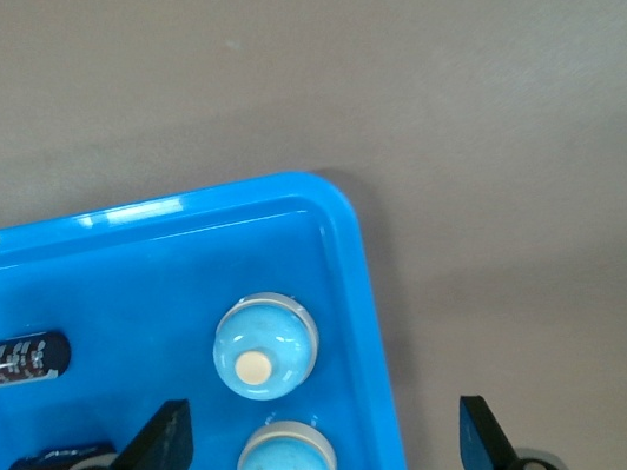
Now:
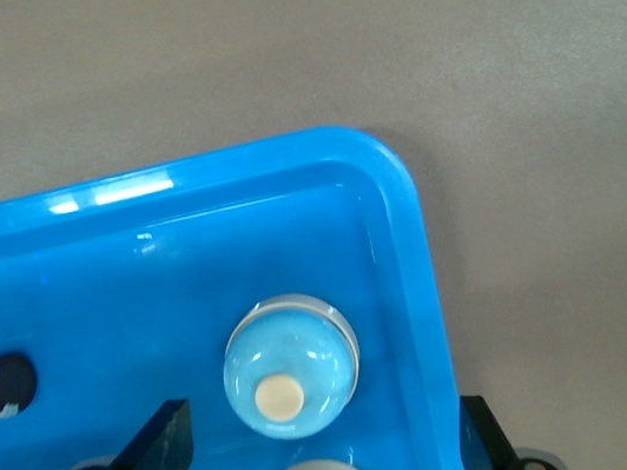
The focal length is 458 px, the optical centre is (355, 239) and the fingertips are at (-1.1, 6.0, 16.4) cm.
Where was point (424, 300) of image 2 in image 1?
[361, 300]
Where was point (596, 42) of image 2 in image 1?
[500, 110]
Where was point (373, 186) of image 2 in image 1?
[326, 217]
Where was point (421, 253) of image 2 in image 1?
[359, 266]
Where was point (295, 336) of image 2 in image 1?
[267, 324]
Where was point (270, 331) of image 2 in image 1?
[249, 320]
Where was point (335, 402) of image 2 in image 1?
[296, 373]
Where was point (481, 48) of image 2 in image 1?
[412, 112]
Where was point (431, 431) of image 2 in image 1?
[367, 396]
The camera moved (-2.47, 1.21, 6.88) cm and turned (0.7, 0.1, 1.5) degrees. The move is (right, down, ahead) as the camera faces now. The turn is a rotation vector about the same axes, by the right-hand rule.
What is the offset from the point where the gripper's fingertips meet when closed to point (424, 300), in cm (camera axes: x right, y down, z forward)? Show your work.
In image 1: (361, 300)
Lens distortion: small
Without the rotation = (361, 300) rotated by (-0.7, -0.1, -1.5) degrees = (362, 306)
Disparity in x = 362 - 424 = -62 px
Pixels from centre = 362 - 355 = 7 px
Depth = (focal length * move right - pixels from centre * move ahead) / disparity = (458 * (-2.47) - 7 * 6.88) / (-62) = (-1131.26 - 48.16) / (-62) = -1179.42 / (-62) = 19.0 cm
Right of the camera = (x - centre x) * depth / focal length = (424 - 355) * 19.0 / 458 = 2.9 cm
Down from the camera = (y - centre y) * depth / focal length = (300 - 239) * 19.0 / 458 = 2.5 cm
Offset = (right, down, depth) - fingertips = (2.9, 2.5, 19.0) - (-1.1, 6.0, 16.4) = (4.0, -3.5, 2.6) cm
Between the fingers? no
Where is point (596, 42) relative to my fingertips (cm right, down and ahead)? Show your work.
In image 1: (500, 110)
Lens distortion: small
Without the rotation = (500, 110) rotated by (-0.7, -0.1, -1.5) degrees = (495, 112)
Disparity in x = 495 - 596 = -101 px
Pixels from centre = 495 - 355 = 140 px
Depth = (focal length * move right - pixels from centre * move ahead) / disparity = (458 * (-2.47) - 140 * 6.88) / (-101) = (-1131.26 - 963.2) / (-101) = -2094.46 / (-101) = 20.7 cm
Right of the camera ≈ 11.1 cm
Down from the camera ≈ -9.0 cm
Offset = (right, down, depth) - fingertips = (11.1, -9.0, 20.7) - (-1.1, 6.0, 16.4) = (12.2, -15.0, 4.3) cm
Between the fingers? no
